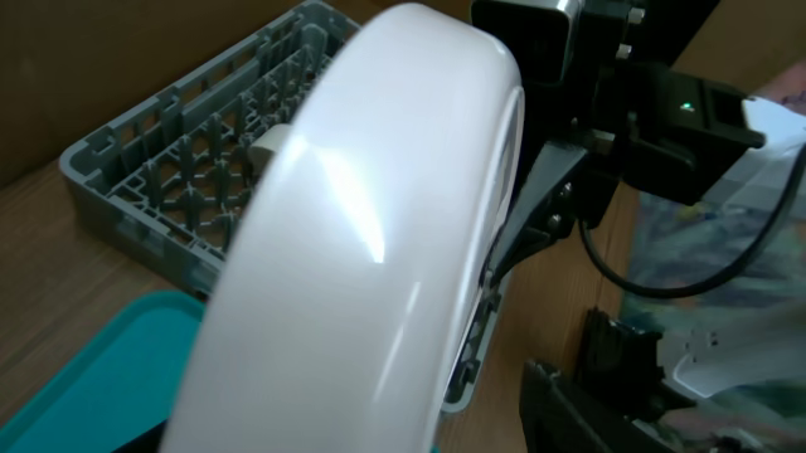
how to center the jaws on the teal tray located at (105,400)? left or right, up or down, how much
Round it. Answer in a sentence.
Relative to where the gripper currently aims, the teal tray lies 12 inches left and 10 inches down.

Would the hand remain short of the teal tray following a 5.7 inches forward move along its axis?
yes

